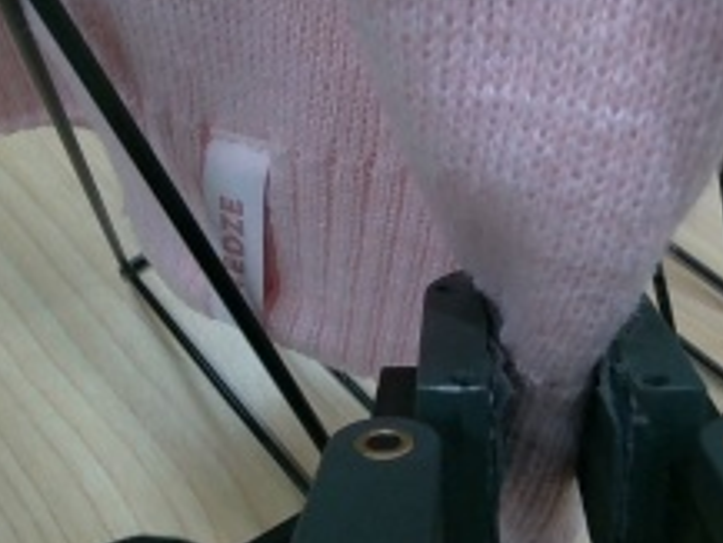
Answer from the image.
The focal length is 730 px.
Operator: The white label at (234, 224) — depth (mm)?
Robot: Around 160 millimetres.
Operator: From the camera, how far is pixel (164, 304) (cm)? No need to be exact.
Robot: Pixel (164, 304) sits about 27 centimetres away.
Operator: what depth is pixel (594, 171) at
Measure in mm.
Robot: 70 millimetres.
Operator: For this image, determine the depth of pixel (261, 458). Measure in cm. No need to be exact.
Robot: Its depth is about 23 centimetres.
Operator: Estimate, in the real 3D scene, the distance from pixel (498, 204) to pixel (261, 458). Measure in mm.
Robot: Just about 176 millimetres.
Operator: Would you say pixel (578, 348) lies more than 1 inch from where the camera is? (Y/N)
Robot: Y
